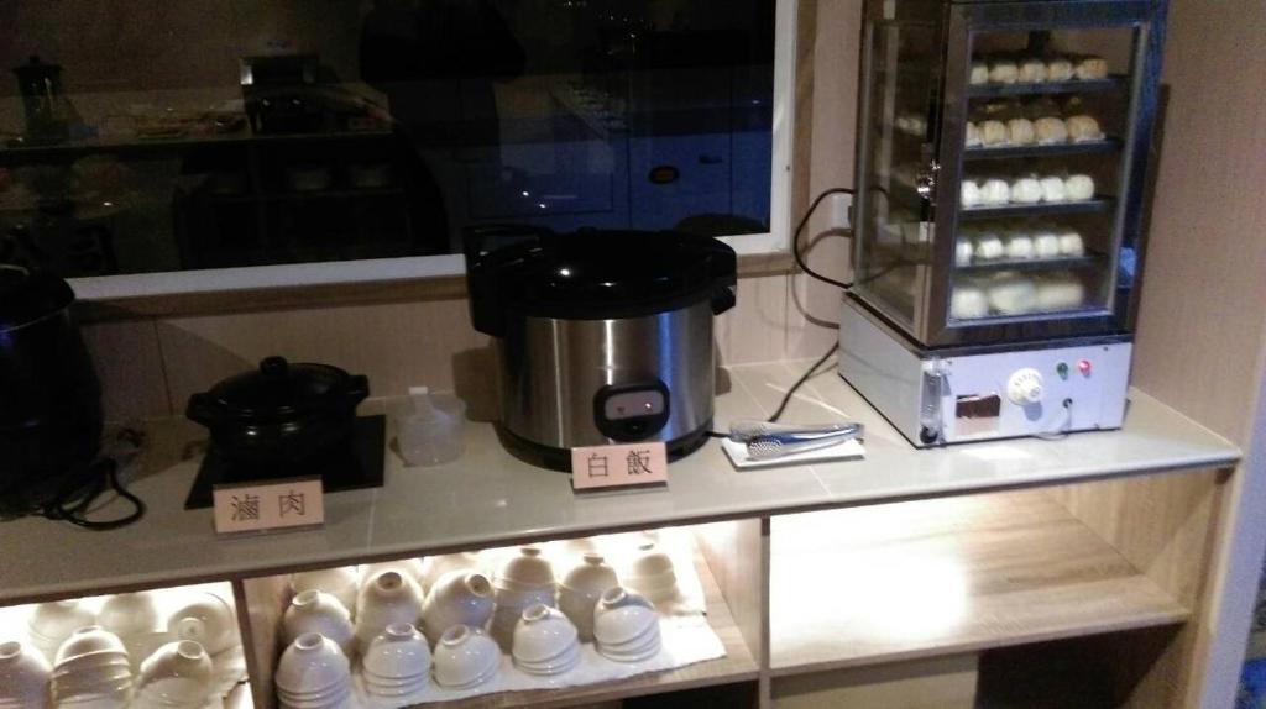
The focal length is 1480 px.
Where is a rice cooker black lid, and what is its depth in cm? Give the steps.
Pixel: (620, 274)
Opposite edges: (508, 284), (733, 264)
Span in the image = √((733 - 508)² + (284 - 264)²) = 226 px
Actual span ≈ 36.3 cm
Depth = focal length · actual span / span in the image = 1480 · 36.3 / 226 = 237.7 cm
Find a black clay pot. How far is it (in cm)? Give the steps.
Pixel: (280, 413)
Opposite edges: (189, 418), (369, 394)
Span in the image = √((369 - 189)² + (418 - 394)²) = 182 px
Actual span ≈ 29.0 cm
Depth = focal length · actual span / span in the image = 1480 · 29.0 / 182 = 235.8 cm
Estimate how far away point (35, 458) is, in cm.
232.3
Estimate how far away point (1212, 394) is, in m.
2.513
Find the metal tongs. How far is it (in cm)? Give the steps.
Pixel: (790, 437)
Opposite edges: (730, 439), (863, 432)
Span in the image = √((863 - 730)² + (439 - 432)²) = 133 px
Actual span ≈ 22.7 cm
Depth = focal length · actual span / span in the image = 1480 · 22.7 / 133 = 252.6 cm
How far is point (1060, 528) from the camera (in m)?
2.856
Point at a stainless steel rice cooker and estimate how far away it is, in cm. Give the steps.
Pixel: (600, 336)
Opposite edges: (471, 311), (715, 360)
Span in the image = √((715 - 471)² + (360 - 311)²) = 249 px
Actual span ≈ 40.2 cm
Depth = focal length · actual span / span in the image = 1480 · 40.2 / 249 = 238.9 cm
